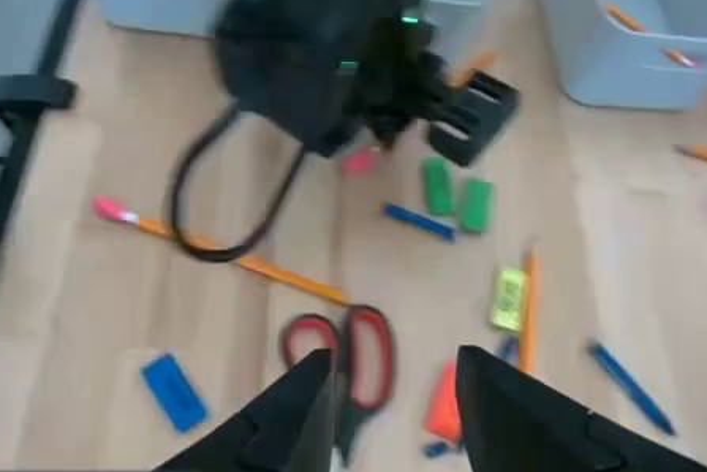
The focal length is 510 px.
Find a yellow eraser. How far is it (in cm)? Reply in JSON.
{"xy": [508, 303], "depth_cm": 36.0}
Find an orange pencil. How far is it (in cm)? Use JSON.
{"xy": [111, 211], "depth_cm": 35.5}
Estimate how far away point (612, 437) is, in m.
0.07
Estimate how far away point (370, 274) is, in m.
0.36
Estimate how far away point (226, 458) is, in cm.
6.1
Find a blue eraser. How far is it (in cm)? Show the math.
Pixel: (171, 387)
Endpoints: (155, 362), (195, 424)
Size in the image = √((195 - 155)² + (424 - 362)²) = 74 px
Physical size ≈ 4.7 cm
Depth = focal length · physical size / size in the image = 510 · 4.7 / 74 = 32.4 cm
